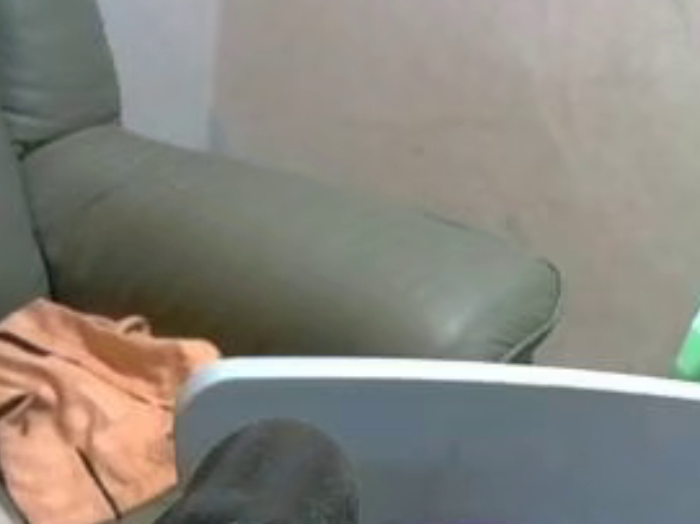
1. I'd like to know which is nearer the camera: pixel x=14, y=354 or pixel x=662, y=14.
pixel x=14, y=354
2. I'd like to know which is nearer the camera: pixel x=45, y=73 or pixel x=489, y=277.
pixel x=489, y=277
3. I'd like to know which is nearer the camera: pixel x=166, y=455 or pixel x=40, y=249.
pixel x=166, y=455
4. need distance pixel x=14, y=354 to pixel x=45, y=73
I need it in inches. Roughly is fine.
14 inches
